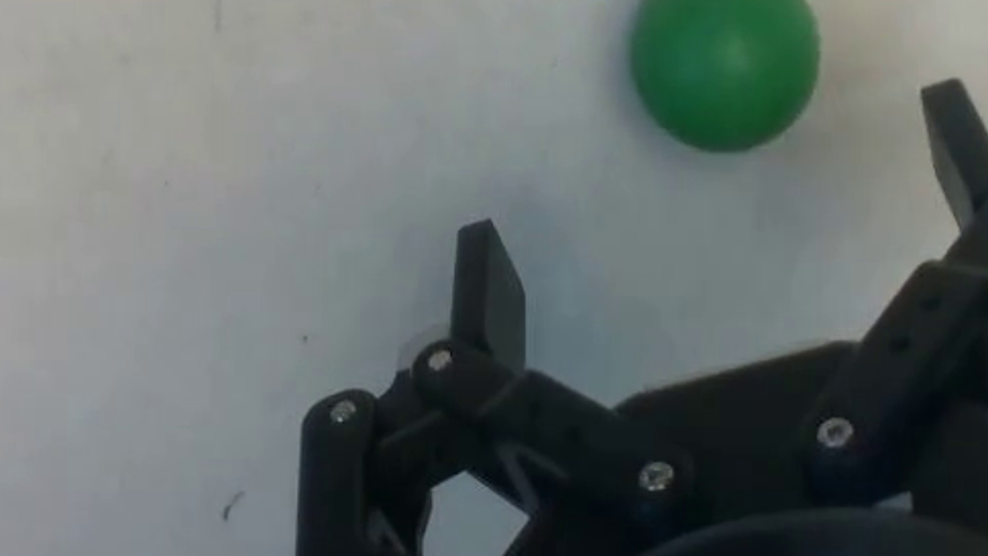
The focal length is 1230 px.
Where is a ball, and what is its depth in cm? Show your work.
Pixel: (726, 33)
Edge pixels: (630, 50), (817, 50)
Size in the image = 817 - 630 = 187 px
Physical size ≈ 4.2 cm
Distance = focal length × physical size / size in the image = 1230 × 4.2 / 187 = 27.6 cm
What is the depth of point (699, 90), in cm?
27.4
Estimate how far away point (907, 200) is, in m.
0.334
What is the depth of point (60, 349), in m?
0.376
